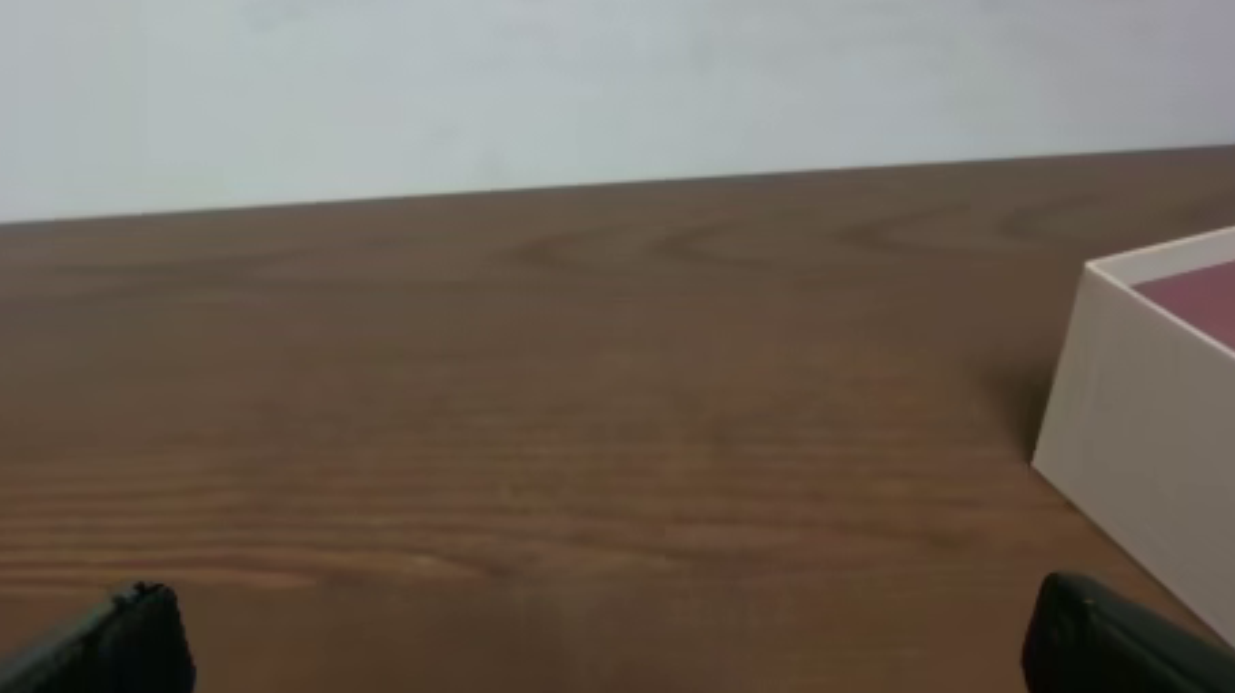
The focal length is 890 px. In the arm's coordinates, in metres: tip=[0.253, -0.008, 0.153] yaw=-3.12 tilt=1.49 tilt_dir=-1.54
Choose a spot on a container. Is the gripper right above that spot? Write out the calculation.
Container: at (1195, 432)
Spot straight below the gripper: below the picture
Offset right in the picture ≈ 0.186 m
Offset up in the picture ≈ 0.152 m
Picture right, in the arm's axes = (cos(yaw), sin(yaw)) = (cos(-3.12), sin(-3.12)) = (-1.000, -0.022)
Picture up, in the arm's axes = (-sin(yaw), cos(yaw)) = (0.022, -1.000)
Move = offset right · picture right + offset up · picture up = 0.186 · (-1.000, -0.022) + 0.152 · (0.022, -1.000) = (-0.183, -0.156) m
Goal = tip + move = (0.253, -0.008) + (-0.183, -0.156) = (0.070, -0.164) m
Distance to move = √((-0.183)² + (-0.156)²) = 0.240 m
Lined up (within 0.02 m)? 0.240 ≥ 0.02, so no
